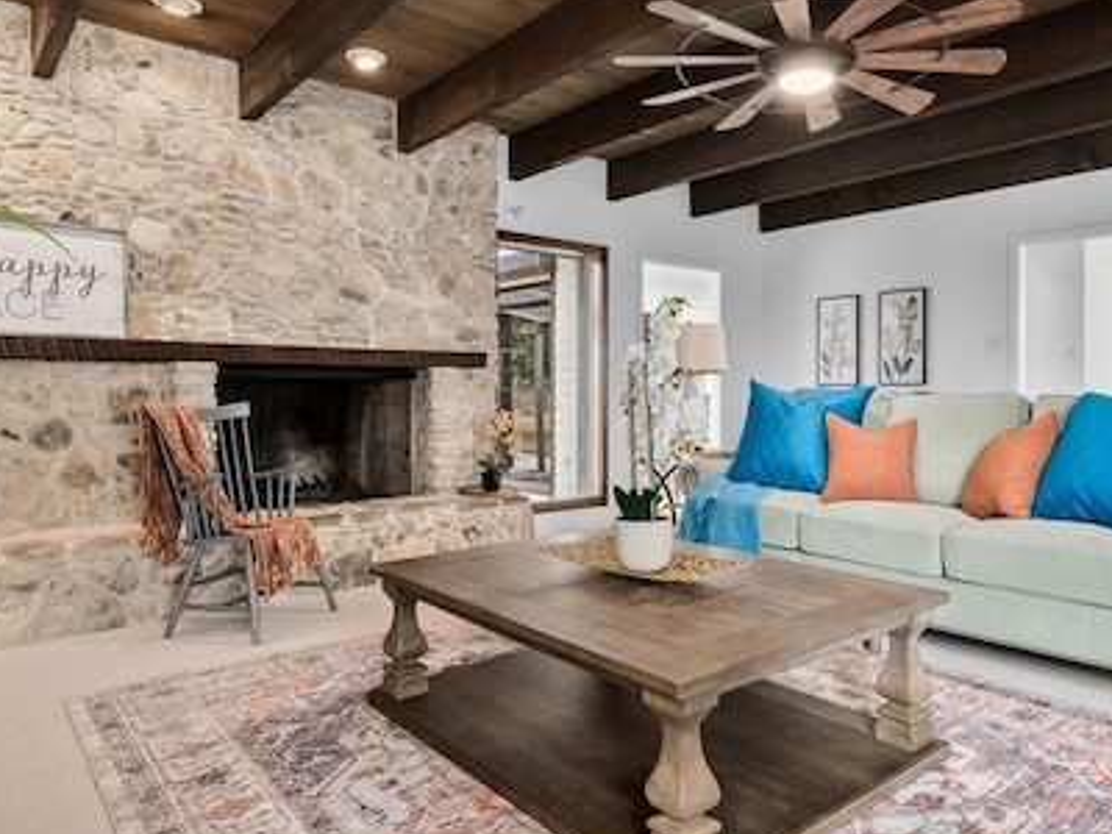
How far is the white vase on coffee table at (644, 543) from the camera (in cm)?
241.8
